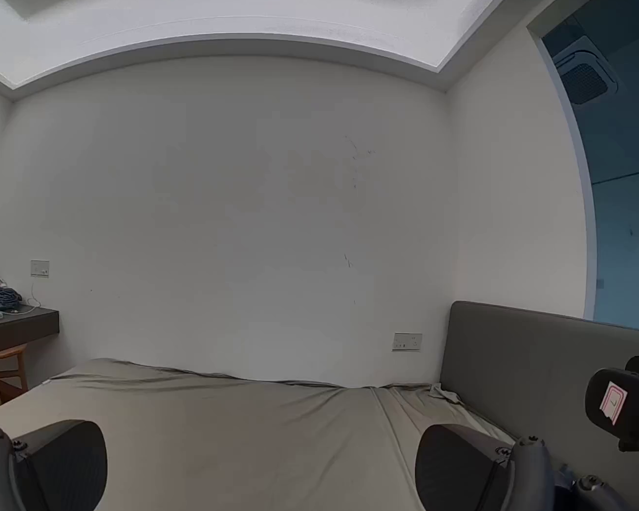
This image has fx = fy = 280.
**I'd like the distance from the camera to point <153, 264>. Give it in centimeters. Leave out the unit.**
121.1

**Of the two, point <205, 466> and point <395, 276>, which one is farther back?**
point <395, 276>

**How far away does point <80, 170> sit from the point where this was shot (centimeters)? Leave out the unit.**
115.4

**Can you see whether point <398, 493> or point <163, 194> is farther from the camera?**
point <163, 194>

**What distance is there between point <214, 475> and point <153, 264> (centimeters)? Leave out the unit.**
103.9

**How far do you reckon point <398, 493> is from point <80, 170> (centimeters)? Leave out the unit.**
205.7

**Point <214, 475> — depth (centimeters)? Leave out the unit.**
53.0

